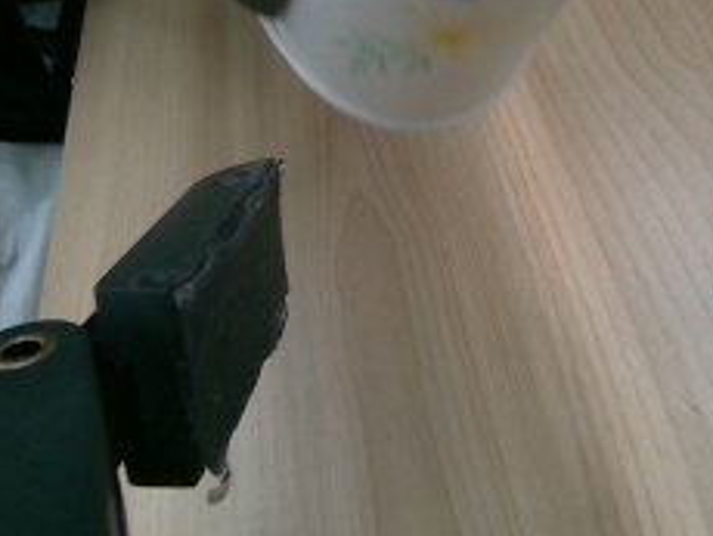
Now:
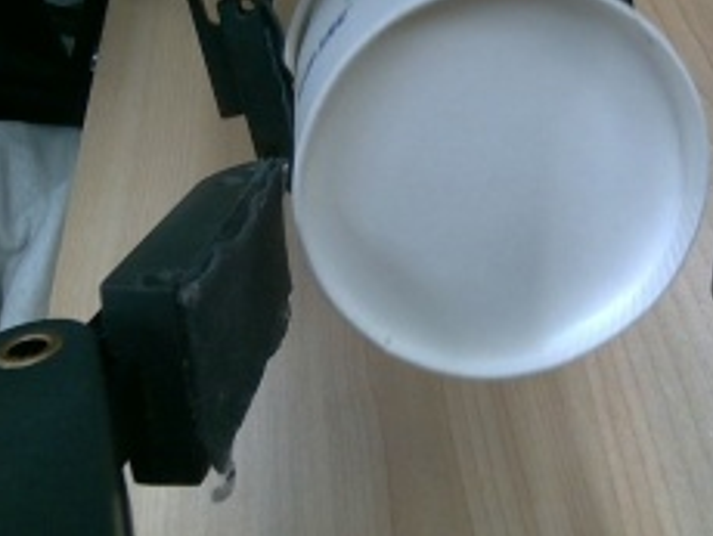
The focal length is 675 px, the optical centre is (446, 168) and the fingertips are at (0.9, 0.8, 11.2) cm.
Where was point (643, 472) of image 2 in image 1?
[611, 438]
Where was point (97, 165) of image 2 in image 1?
[79, 179]
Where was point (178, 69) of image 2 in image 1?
[154, 80]
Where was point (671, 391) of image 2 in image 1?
[635, 360]
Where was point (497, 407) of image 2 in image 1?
[470, 385]
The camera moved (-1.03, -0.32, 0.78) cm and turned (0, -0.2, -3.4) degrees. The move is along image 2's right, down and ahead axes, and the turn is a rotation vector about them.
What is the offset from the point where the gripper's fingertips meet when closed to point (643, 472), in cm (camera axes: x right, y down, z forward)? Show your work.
Same point in image 1: (611, 438)
Lens distortion: small
Without the rotation = (611, 438) rotated by (0, 0.2, 3.4) degrees = (597, 448)
Parallax in x = 597 - 643 = -46 px
Pixels from centre = 597 - 446 = 151 px
Depth = (focal length · move right - pixels from centre · move ahead) / parallax = (675 · (-1.03) - 151 · 0.78) / (-46) = (-695.25 - 117.78) / (-46) = -813.03 / (-46) = 17.7 cm
Right of the camera = (x - centre x) · depth / focal length = (643 - 446) · 17.7 / 675 = 5.2 cm
Down from the camera = (y - centre y) · depth / focal length = (472 - 168) · 17.7 / 675 = 8.0 cm
Offset = (right, down, depth) - fingertips = (5.2, 8.0, 17.7) - (0.9, 0.8, 11.2) = (4.3, 7.2, 6.5) cm
Between the fingers? no
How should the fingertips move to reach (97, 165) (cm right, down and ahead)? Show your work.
Same point in image 1: (79, 179)
Lens distortion: small
Without the rotation = (79, 179) rotated by (0, 0.2, 3.4) degrees = (82, 157)
Parallax in x = 82 - 97 = -15 px
Pixels from centre = 82 - 446 = -364 px
Depth = (focal length · move right - pixels from centre · move ahead) / parallax = (675 · (-1.03) - (-364) · 0.78) / (-15) = (-695.25 - (-283.92)) / (-15) = -411.33 / (-15) = 27.4 cm
Right of the camera = (x - centre x) · depth / focal length = (97 - 446) · 27.4 / 675 = -14.2 cm
Down from the camera = (y - centre y) · depth / focal length = (165 - 168) · 27.4 / 675 = -0.1 cm
Offset = (right, down, depth) - fingertips = (-14.2, -0.1, 27.4) - (0.9, 0.8, 11.2) = (-15.1, -0.9, 16.2) cm
Between the fingers? no
